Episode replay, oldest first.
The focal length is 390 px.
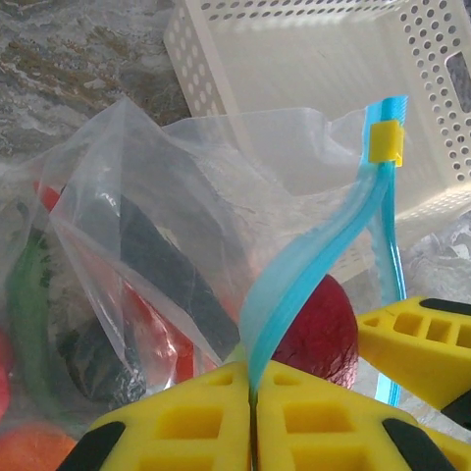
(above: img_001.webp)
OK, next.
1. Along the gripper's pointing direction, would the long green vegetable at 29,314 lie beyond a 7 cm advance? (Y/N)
Y.
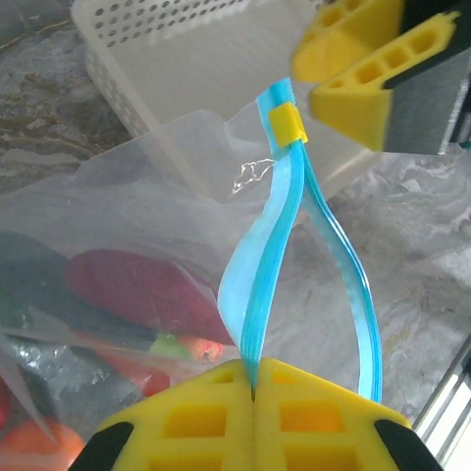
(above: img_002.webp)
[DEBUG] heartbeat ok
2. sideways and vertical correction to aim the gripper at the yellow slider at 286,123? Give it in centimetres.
Right 1.0 cm, up 5.2 cm.
